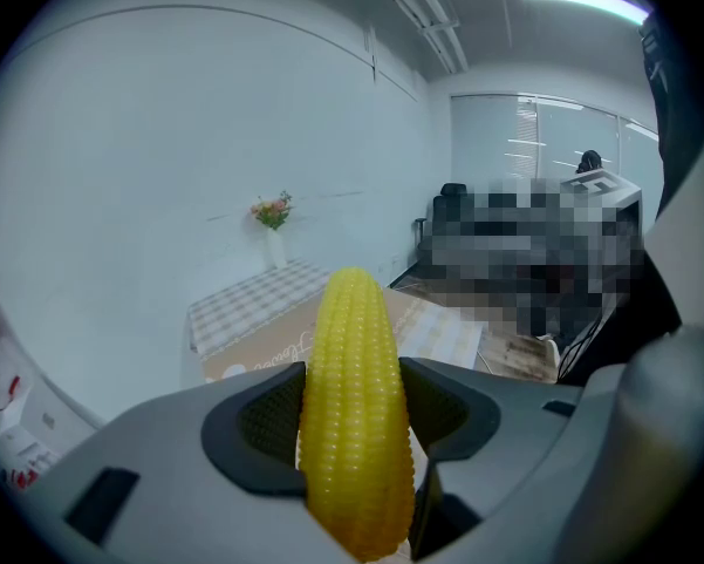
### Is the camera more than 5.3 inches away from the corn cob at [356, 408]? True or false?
false

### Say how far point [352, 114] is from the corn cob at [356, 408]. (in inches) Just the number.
55.6

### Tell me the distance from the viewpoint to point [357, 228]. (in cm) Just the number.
127.6

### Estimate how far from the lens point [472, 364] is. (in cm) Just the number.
32.4

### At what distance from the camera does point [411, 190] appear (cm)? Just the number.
172.3

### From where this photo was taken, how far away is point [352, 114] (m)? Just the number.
0.890

